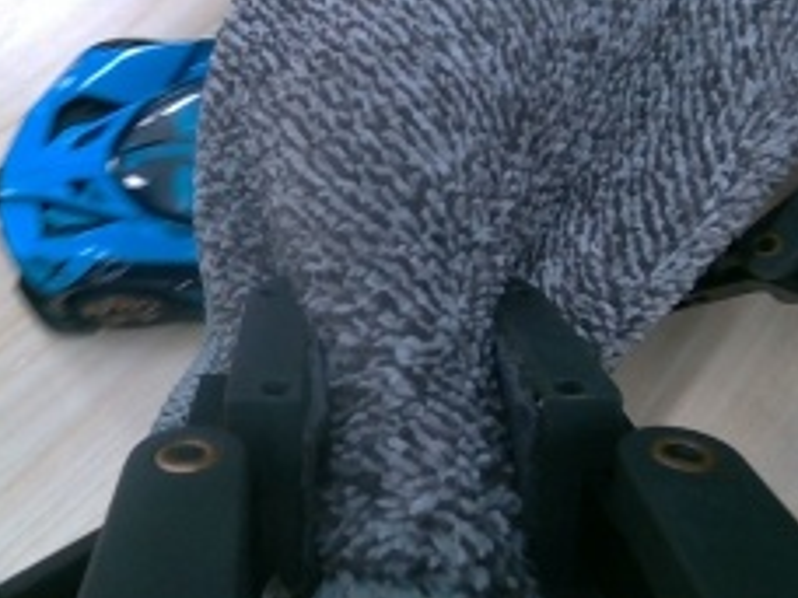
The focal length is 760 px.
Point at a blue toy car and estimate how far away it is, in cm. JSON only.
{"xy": [96, 183], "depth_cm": 17.1}
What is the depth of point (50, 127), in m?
0.181
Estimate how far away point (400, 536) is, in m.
0.071
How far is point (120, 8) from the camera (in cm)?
22.0
